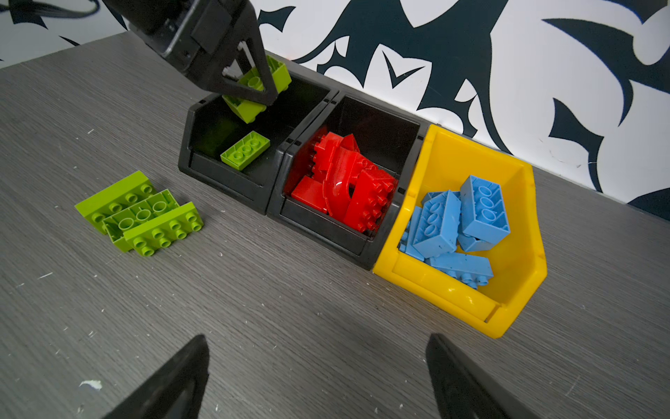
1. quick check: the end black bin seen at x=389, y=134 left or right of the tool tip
right
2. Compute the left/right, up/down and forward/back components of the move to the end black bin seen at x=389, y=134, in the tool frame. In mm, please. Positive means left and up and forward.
[-82, 34, 253]
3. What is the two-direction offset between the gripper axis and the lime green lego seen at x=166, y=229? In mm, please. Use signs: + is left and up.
[160, -32]
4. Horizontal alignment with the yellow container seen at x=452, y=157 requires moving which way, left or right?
right
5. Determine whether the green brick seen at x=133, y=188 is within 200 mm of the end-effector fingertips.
nope
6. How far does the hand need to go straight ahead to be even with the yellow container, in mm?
220
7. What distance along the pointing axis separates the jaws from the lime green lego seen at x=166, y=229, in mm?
139
